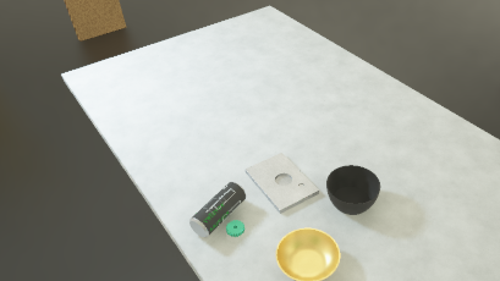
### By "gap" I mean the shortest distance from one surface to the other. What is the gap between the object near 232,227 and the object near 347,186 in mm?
195

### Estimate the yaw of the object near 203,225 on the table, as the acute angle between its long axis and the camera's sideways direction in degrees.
52

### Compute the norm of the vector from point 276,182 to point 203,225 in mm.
221

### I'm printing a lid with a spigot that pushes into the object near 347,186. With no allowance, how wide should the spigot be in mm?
116

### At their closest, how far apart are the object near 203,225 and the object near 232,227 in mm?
10

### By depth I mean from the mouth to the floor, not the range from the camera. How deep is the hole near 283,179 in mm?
8

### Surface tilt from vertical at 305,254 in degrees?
89

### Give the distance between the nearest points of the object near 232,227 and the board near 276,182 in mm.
83

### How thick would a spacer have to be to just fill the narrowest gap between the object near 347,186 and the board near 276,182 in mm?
25

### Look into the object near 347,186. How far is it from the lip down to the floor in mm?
54

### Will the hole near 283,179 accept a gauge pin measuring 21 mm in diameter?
Yes

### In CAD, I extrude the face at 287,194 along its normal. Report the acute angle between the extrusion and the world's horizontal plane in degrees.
90

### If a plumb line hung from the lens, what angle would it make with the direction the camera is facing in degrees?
49

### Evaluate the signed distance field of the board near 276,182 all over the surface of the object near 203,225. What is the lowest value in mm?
45

